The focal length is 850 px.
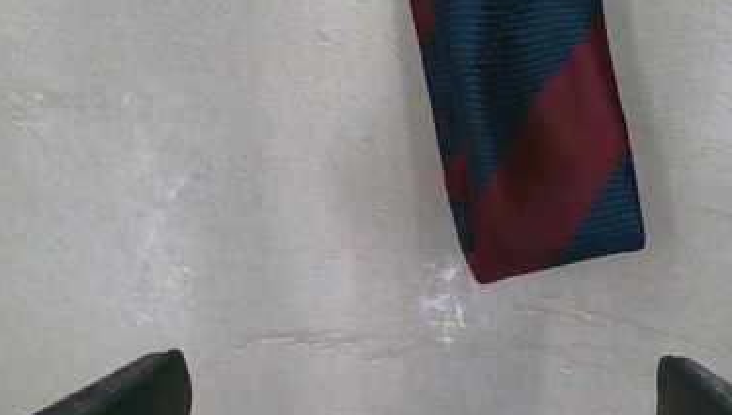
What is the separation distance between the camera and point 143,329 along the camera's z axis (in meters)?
0.216

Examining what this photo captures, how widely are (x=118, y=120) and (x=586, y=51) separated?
0.348 feet

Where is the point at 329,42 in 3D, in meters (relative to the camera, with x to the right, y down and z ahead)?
(-0.007, -0.036, 0.189)

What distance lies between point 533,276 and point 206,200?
0.079 meters

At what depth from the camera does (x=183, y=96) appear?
0.647 feet

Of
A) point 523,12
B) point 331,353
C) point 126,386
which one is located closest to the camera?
point 126,386

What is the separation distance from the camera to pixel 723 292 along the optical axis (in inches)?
7.64

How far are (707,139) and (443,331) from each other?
0.253 feet

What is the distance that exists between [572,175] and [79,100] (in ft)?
0.368

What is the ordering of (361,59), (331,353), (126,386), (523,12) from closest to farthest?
(126,386), (523,12), (361,59), (331,353)

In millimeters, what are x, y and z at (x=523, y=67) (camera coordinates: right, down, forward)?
(33, -29, 172)

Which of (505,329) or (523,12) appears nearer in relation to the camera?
(523,12)

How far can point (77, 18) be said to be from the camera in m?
0.195

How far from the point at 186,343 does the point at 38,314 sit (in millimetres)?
37

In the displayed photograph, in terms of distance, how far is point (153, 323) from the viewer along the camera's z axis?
0.707 ft

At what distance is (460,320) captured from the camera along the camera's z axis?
0.205 meters

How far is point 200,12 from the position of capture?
19.1 cm

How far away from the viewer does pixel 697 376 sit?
125mm

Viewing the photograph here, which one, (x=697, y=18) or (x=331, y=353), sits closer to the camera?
(x=697, y=18)

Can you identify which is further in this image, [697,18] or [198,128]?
[198,128]

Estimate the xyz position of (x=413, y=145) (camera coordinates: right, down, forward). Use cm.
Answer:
(1.1, -1.4, 19.3)

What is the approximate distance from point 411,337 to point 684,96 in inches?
3.38

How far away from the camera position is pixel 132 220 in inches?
8.17
